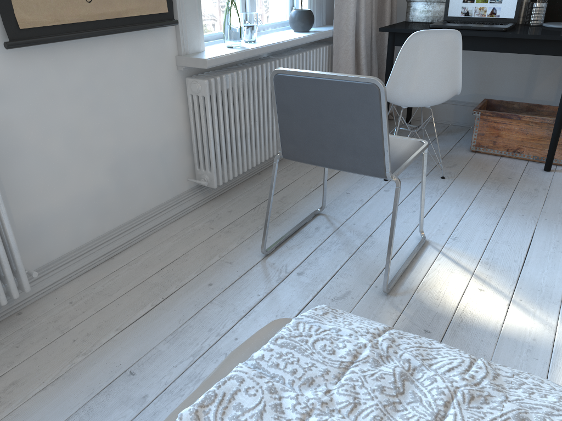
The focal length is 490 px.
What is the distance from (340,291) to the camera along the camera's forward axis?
186 cm

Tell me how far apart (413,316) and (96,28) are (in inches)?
61.6

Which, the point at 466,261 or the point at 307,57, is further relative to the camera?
the point at 307,57

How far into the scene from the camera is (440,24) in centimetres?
292

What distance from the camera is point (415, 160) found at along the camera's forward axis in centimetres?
309

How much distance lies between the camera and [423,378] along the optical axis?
0.67 meters

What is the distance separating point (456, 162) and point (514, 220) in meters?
0.79

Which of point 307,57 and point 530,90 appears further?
point 530,90

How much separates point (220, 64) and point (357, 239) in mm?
1015

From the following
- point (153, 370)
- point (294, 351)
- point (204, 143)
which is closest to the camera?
point (294, 351)

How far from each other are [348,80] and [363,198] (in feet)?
3.68

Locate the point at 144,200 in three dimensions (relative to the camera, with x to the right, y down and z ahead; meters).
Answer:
(-0.64, -0.09, 2.27)

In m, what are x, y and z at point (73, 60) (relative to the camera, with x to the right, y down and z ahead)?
(-0.77, -0.59, 1.80)

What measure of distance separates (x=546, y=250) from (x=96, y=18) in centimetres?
205

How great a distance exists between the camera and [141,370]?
4.94 ft

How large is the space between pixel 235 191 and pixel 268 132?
0.40 meters

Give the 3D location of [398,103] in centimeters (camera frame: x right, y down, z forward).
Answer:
(64, -63, 265)

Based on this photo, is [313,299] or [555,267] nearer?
[313,299]

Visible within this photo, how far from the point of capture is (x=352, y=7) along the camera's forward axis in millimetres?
3049

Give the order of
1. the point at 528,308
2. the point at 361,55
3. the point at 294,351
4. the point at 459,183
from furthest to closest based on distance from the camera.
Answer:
the point at 361,55 → the point at 459,183 → the point at 528,308 → the point at 294,351

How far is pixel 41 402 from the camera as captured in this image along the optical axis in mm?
1402

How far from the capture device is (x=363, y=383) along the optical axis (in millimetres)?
659

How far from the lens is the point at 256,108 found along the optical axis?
2621 millimetres
